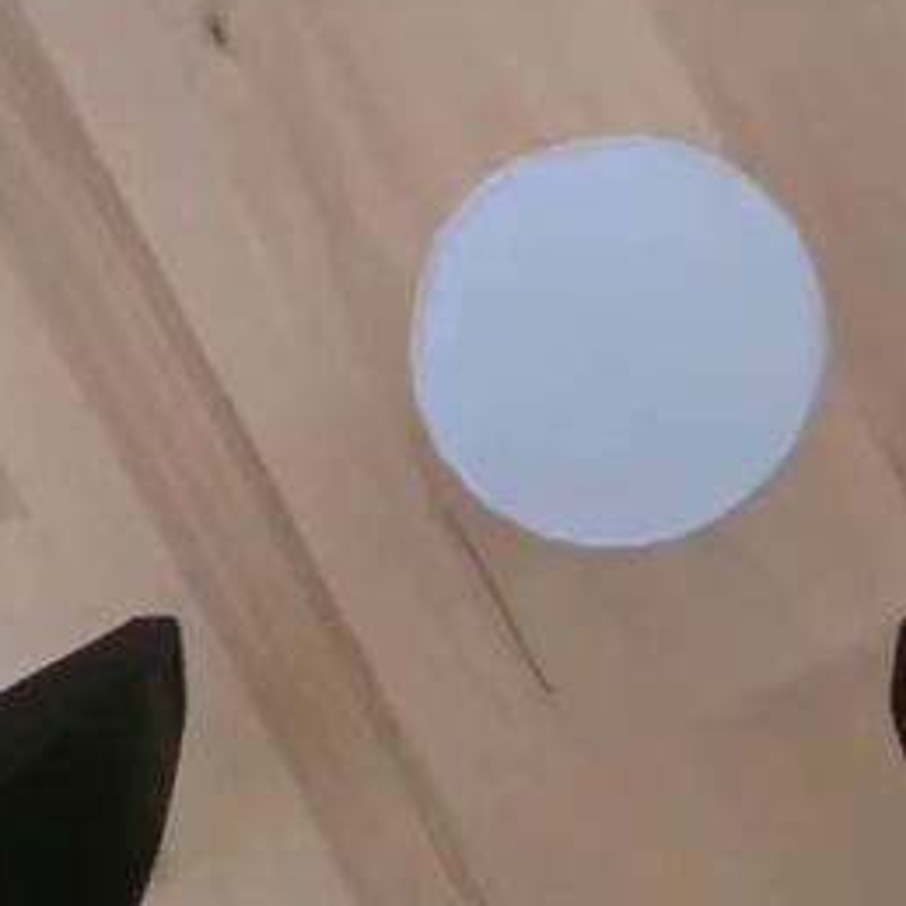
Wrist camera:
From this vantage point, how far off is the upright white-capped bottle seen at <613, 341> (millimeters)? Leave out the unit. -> 124
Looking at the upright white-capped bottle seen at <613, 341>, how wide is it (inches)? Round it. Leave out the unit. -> 2
